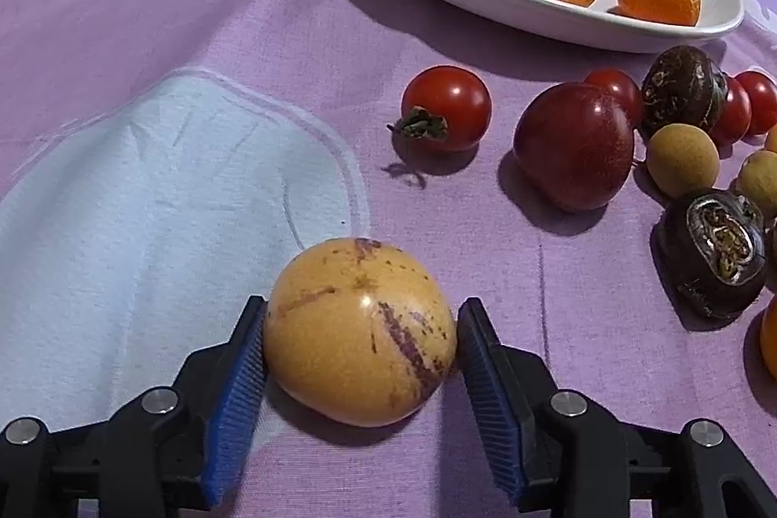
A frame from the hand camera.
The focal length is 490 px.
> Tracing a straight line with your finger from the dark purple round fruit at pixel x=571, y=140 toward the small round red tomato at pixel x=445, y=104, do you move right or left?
left
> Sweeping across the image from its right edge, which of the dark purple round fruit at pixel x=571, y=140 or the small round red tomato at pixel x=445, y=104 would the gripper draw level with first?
the dark purple round fruit
